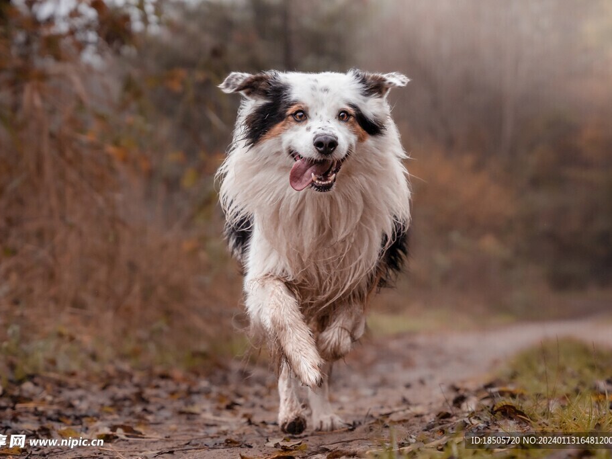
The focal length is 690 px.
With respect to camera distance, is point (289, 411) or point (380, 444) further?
point (289, 411)

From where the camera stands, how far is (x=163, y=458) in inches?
135

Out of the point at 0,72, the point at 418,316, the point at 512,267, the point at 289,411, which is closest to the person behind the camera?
the point at 289,411

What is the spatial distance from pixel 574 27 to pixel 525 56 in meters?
1.66

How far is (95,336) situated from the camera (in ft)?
20.6

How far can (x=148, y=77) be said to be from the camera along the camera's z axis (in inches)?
270

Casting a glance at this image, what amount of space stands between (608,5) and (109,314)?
1794 cm

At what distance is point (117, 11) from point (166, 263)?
2.54 metres

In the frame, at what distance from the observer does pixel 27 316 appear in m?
5.76

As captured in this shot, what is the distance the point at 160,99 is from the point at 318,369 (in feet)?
28.8

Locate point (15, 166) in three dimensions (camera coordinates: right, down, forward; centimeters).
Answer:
(-264, -57, 625)

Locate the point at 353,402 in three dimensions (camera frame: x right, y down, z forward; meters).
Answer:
(0.40, 1.44, 5.75)

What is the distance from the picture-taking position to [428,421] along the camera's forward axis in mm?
3883

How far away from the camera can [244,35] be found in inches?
393

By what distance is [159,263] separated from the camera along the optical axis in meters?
7.13

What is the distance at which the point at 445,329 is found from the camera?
12900 mm

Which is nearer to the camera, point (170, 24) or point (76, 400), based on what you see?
point (76, 400)

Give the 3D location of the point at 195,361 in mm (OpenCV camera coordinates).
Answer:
(-1121, 1346, 6996)

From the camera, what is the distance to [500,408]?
11.2 feet

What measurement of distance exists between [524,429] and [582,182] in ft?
66.5

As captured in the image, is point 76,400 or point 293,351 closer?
point 293,351

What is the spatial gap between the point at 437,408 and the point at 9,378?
3.10m

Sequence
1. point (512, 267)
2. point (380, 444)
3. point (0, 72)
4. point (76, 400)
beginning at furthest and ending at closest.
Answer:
point (512, 267), point (0, 72), point (76, 400), point (380, 444)
